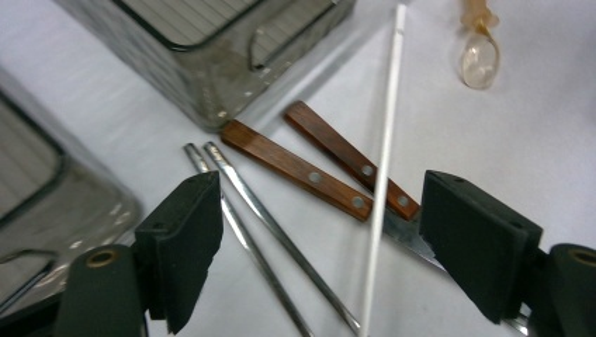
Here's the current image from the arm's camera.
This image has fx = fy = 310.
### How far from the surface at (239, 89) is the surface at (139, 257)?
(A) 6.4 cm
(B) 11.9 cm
(B) 11.9 cm

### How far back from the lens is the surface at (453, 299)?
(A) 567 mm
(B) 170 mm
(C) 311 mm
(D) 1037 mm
(B) 170 mm

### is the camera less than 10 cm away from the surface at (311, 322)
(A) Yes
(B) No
(B) No

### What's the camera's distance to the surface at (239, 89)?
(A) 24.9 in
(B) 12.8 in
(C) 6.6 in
(C) 6.6 in

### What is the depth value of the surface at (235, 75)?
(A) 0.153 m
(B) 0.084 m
(A) 0.153 m

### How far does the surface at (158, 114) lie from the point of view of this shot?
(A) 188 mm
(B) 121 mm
(A) 188 mm

